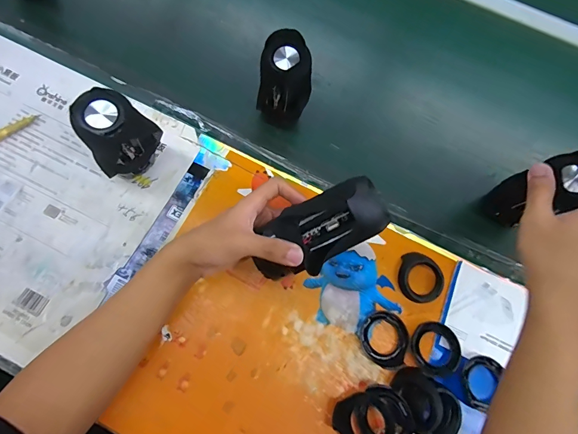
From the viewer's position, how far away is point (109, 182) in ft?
1.625

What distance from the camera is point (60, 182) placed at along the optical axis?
490mm

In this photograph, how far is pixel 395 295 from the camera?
1.626 feet

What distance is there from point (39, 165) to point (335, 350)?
478 mm

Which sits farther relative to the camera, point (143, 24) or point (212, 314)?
point (143, 24)

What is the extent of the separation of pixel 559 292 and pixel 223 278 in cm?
36.2

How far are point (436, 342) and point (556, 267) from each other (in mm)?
194

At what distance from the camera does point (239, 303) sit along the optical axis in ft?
1.555

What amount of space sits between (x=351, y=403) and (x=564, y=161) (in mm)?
381

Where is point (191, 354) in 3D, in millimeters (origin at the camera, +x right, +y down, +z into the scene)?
(-119, 165, 449)

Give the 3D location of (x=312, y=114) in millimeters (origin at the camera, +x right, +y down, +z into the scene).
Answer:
(41, -181, 613)

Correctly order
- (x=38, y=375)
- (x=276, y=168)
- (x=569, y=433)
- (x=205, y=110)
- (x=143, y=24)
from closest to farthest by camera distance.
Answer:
(x=569, y=433) → (x=38, y=375) → (x=276, y=168) → (x=143, y=24) → (x=205, y=110)

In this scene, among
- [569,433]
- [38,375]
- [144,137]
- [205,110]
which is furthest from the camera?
[205,110]

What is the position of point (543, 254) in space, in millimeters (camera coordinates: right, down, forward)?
(243, 34, 350)

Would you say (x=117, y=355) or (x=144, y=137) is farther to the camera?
(x=144, y=137)

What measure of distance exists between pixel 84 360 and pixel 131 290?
3.00 inches

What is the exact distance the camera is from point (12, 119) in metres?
0.505

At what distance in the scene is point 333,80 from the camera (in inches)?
24.07

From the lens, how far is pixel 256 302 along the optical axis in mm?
477

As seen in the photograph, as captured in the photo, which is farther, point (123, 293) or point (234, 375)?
point (234, 375)

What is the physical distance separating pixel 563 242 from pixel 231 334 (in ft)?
1.217

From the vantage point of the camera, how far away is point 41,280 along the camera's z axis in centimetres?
45.3

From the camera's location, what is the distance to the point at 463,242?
53.1cm
